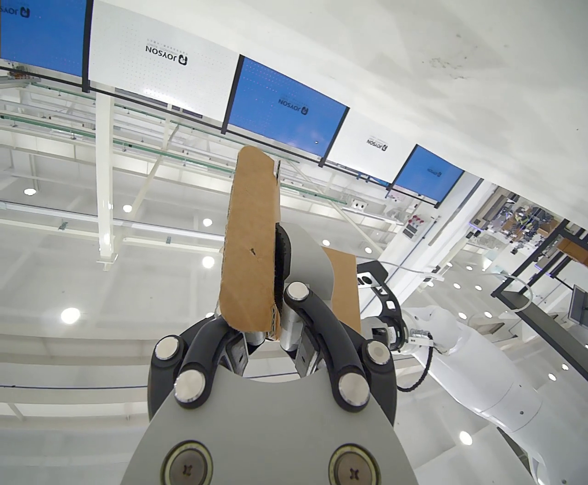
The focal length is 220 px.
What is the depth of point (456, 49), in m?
0.10
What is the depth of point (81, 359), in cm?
276.8
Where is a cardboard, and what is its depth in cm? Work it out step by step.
Pixel: (245, 298)
Edge pixels: (225, 240), (274, 240)
Apparent size = 274 − 225 = 49 px
Actual size ≈ 2.0 cm
Distance = focal length × actual size / apparent size = 220 × 2.0 / 49 = 9.0 cm
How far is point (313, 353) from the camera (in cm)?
7.7
